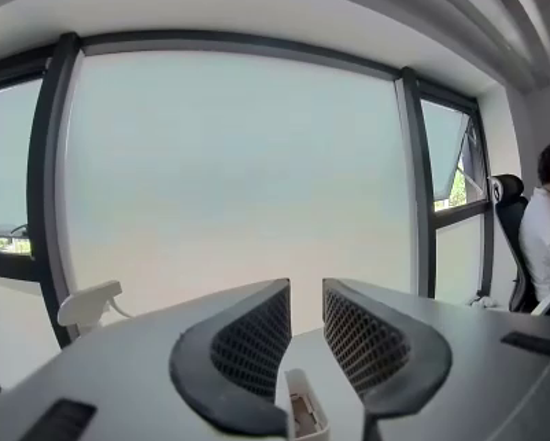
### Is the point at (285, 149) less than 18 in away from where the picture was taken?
No.

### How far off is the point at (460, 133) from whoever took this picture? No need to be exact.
116 cm.

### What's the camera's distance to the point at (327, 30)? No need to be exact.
59 cm.

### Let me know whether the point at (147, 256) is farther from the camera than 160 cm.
No.

